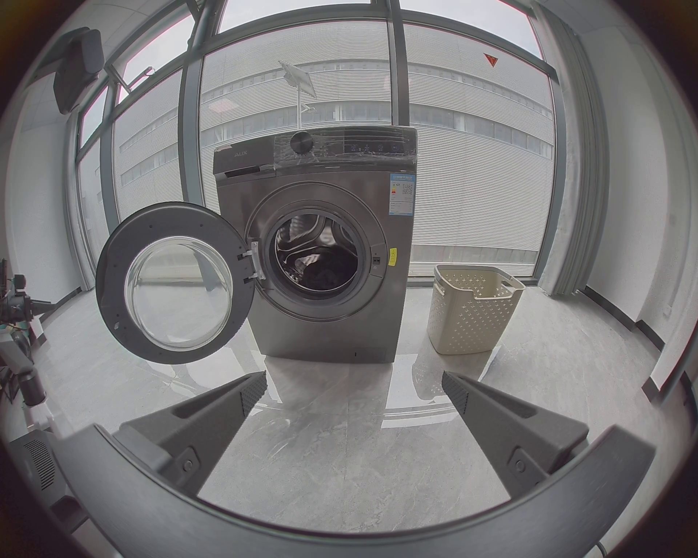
Input: Is the spot at (309, 153) or is the spot at (334, 371) the farther one from the camera?
(1) the spot at (334, 371) (2) the spot at (309, 153)
Output: (1)
Input: Is the spot at (190, 166) or is the spot at (302, 312) the farther one from the camera?
(1) the spot at (302, 312) (2) the spot at (190, 166)
Output: (2)
Input: Is the spot at (258, 215) or is the spot at (297, 368) the farther one from the camera?
(1) the spot at (258, 215) (2) the spot at (297, 368)
Output: (2)
Input: Tell me how far it is between the spot at (302, 312) and the spot at (334, 371).
(1) 51.7 centimeters (2) 9.7 centimeters (3) 29.6 centimeters (4) 16.9 centimeters
Output: (3)
Input: camera to the spot at (215, 258) distance pls
(1) 78.7 centimeters (2) 45.1 centimeters (3) 137.3 centimeters
Output: (2)
